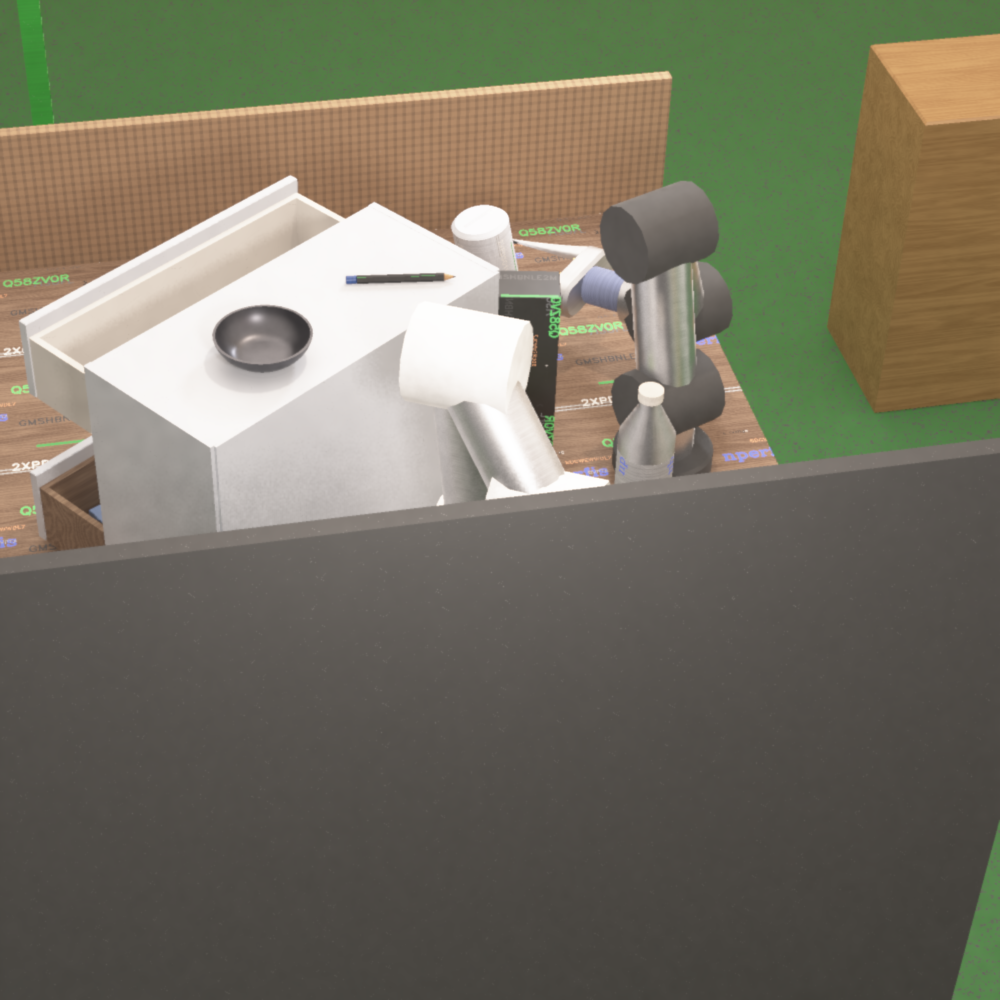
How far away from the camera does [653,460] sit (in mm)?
2593

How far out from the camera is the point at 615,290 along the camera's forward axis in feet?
9.362

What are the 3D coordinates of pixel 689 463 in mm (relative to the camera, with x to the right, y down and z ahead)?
(240, -46, 2753)

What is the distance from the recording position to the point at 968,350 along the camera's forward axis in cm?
401.8

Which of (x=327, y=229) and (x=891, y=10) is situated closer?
(x=327, y=229)

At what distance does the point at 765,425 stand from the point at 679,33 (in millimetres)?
1488

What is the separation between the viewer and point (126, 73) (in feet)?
16.245

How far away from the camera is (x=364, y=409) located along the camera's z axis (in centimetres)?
241.7

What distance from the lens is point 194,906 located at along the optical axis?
6.791 ft

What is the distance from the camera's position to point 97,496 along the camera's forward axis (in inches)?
105.03

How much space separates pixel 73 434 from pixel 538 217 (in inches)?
31.78

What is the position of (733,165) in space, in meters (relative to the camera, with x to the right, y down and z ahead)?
(0.507, -0.727, 4.723)

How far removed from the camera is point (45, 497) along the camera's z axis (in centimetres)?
259.2

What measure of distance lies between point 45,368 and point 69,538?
0.834 feet

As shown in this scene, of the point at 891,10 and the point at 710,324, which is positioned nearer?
the point at 710,324

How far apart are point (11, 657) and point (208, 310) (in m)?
0.705

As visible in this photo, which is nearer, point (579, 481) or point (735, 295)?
point (579, 481)

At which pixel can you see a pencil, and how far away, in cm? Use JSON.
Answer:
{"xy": [398, 278], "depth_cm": 246.9}
